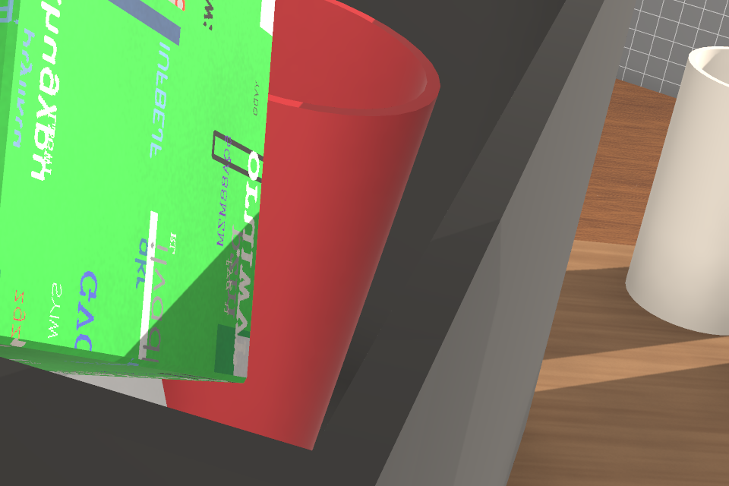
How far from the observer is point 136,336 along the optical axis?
19.2 cm

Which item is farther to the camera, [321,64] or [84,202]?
[321,64]

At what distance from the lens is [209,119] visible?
8.34 inches

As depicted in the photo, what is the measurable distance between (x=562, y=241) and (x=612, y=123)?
8.115ft

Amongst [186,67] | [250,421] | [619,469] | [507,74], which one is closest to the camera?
[186,67]

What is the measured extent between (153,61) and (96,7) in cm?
1.6

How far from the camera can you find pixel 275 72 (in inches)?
14.09

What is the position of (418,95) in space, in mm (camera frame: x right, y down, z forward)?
(12, -32, 327)

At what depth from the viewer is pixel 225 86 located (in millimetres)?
217

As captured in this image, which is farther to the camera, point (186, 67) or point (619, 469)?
point (619, 469)

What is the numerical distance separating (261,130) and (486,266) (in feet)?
0.157

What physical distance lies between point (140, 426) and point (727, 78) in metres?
0.572

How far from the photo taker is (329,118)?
29.0cm

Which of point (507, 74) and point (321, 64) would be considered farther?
point (507, 74)

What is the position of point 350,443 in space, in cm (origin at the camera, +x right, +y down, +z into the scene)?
(-0.1, 2.0, 15.0)

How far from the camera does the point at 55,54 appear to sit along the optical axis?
0.561 feet

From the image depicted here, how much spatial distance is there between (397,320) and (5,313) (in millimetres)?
44

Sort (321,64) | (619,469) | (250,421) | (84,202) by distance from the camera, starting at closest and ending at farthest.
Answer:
(84,202)
(250,421)
(321,64)
(619,469)

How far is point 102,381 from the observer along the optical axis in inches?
11.40

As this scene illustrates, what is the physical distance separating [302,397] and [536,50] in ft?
0.698

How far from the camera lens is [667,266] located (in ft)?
2.180

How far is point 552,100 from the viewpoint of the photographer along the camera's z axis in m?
0.249

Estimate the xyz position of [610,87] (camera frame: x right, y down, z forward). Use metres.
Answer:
(0.078, -0.049, 0.479)
